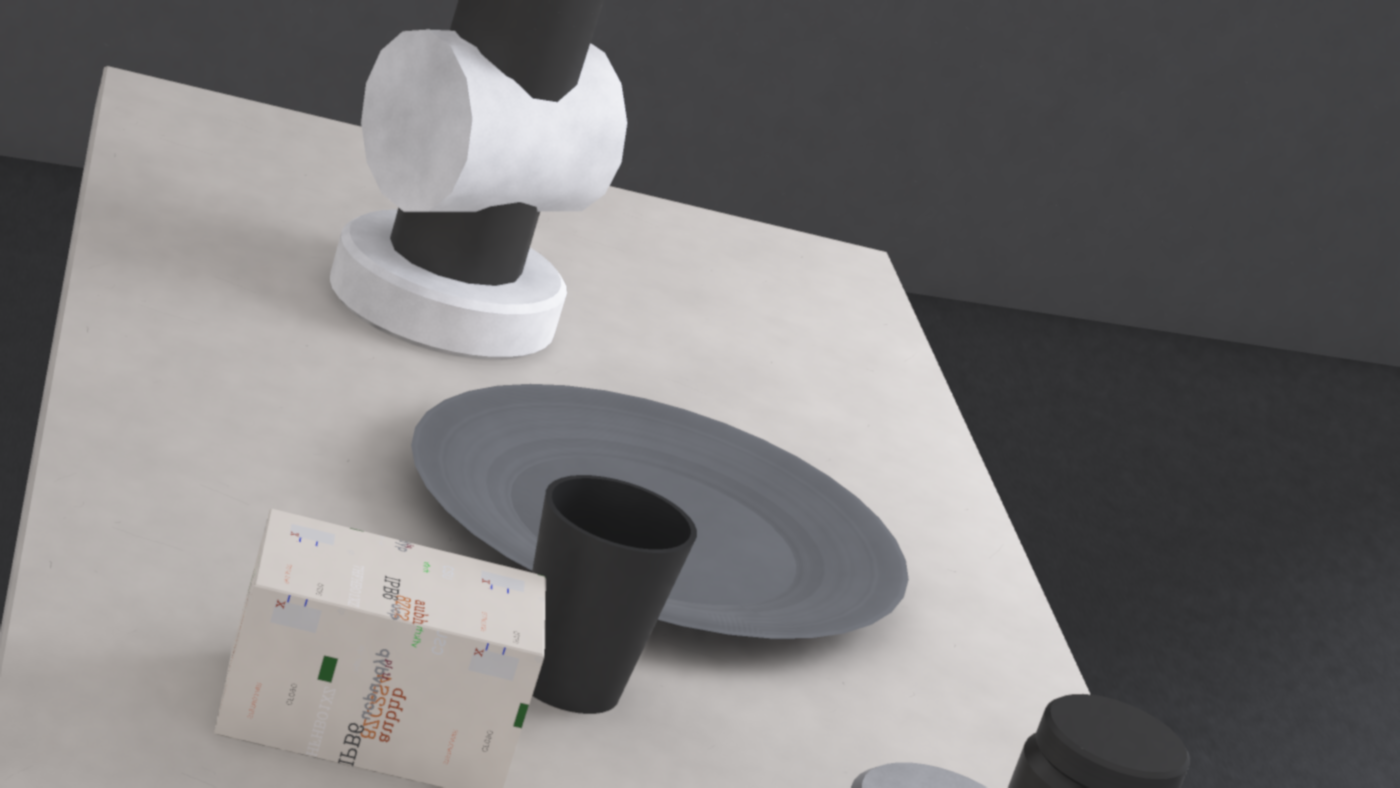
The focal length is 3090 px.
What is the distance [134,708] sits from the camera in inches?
51.02

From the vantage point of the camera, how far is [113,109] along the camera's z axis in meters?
1.94

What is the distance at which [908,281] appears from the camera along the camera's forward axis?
4541 millimetres

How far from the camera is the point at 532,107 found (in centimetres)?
170.8

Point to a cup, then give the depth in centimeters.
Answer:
[603, 584], 137.0 centimeters

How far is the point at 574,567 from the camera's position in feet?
4.50

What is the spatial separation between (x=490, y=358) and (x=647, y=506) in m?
0.35

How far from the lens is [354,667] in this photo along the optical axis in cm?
128.5

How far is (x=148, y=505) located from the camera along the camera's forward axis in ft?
4.81

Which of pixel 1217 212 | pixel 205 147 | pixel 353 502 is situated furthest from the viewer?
pixel 1217 212

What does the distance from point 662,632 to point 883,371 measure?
17.88 inches

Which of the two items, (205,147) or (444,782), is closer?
(444,782)

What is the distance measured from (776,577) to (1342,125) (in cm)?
325.5

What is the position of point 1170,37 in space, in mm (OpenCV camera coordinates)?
(685, -519, 4496)

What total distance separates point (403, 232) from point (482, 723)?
1.702 ft

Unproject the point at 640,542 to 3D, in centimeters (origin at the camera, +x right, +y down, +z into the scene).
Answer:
(-2.7, 6.9, 142.7)

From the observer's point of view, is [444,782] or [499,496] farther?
[499,496]

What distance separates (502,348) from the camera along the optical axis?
1.75 meters
